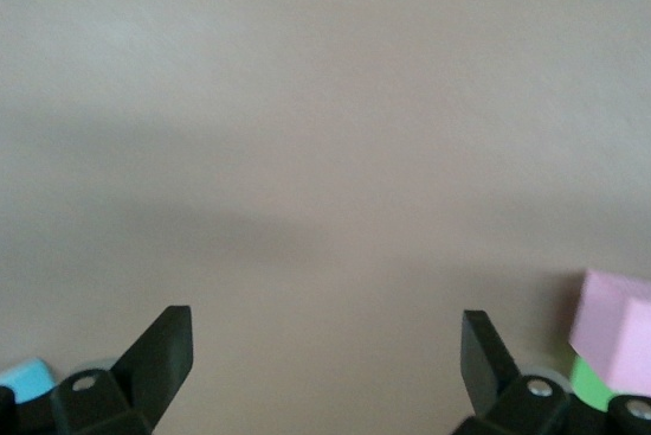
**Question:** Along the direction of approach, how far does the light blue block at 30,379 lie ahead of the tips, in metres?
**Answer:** The light blue block at 30,379 is 0.192 metres ahead.

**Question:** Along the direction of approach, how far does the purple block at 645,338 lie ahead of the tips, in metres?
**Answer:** The purple block at 645,338 is 0.121 metres ahead.

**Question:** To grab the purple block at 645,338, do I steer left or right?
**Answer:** Pretty sure it's right.

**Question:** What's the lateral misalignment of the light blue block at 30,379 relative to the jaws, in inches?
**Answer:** My estimate is 10.0 inches left.

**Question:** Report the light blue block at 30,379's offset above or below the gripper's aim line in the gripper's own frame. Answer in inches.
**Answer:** Shift 5.2 inches down.

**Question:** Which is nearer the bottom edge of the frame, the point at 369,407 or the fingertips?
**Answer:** The point at 369,407 is closer to the bottom edge than the fingertips.

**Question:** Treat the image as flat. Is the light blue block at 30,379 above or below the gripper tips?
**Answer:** The light blue block at 30,379 appears below the gripper tips in the image.

